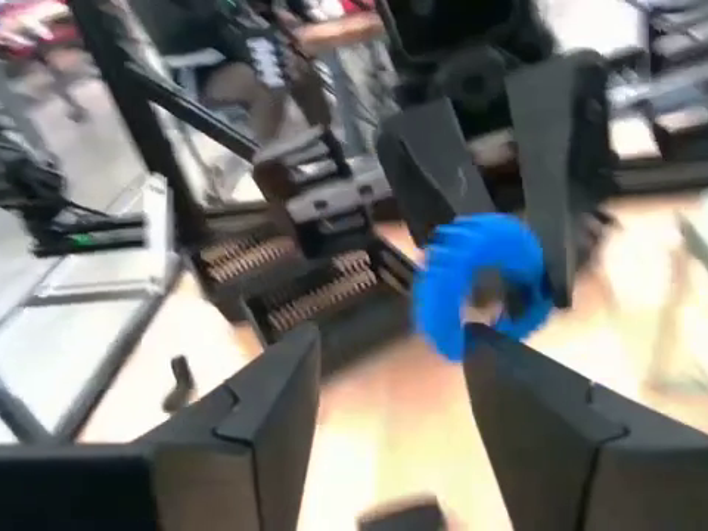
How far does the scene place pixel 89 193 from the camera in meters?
3.12

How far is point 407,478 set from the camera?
1.115 feet

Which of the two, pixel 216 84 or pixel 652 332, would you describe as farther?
pixel 216 84

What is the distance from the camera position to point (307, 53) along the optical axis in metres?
1.73

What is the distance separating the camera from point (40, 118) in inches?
152.02

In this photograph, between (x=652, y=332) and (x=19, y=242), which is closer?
(x=652, y=332)

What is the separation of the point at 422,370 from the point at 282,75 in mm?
1756

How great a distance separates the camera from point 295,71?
1.95 meters

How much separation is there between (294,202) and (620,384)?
301 mm

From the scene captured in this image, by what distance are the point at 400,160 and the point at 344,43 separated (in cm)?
167.9

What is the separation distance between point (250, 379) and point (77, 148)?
4591 mm

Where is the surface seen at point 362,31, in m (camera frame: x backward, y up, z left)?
(-1.646, 0.807, -0.028)

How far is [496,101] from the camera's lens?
17.6 centimetres

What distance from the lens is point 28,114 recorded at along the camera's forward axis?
3.65 m

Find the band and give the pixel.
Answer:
(480, 280)

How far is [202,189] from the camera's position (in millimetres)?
664

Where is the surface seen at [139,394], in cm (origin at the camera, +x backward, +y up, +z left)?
(-46.0, -12.4, 20.7)

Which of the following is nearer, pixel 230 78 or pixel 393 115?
pixel 393 115
